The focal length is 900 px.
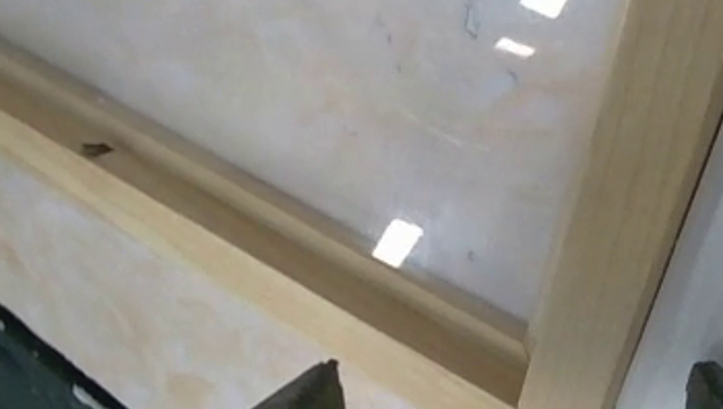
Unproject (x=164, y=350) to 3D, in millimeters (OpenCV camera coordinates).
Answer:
(-54, 41, 263)

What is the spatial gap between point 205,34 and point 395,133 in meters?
0.05

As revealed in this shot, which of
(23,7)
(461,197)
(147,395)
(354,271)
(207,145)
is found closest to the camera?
(461,197)

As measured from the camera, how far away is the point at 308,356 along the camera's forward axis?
0.723 ft

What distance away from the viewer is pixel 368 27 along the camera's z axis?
0.17 metres

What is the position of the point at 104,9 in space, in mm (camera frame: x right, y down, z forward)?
(-55, -43, 214)

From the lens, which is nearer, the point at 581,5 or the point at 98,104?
the point at 581,5

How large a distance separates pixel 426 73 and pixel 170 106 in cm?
7.4

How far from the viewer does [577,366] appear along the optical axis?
0.16m

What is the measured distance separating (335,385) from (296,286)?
51mm

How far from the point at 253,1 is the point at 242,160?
0.123ft

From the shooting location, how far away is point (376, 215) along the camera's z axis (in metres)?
0.18

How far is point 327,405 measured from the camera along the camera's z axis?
0.437 ft

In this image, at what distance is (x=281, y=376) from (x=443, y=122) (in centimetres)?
9.6

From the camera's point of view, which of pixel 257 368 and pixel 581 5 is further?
pixel 257 368

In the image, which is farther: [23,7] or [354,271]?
[23,7]

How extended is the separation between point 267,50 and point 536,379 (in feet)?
0.28

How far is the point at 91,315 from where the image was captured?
281 mm

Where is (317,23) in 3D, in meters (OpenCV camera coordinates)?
(-0.007, -0.034, 0.174)

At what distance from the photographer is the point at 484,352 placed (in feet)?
0.57

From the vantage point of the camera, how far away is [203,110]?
20.6 centimetres

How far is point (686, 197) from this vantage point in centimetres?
13.3

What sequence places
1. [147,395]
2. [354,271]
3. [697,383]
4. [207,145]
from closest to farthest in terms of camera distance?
1. [697,383]
2. [354,271]
3. [207,145]
4. [147,395]
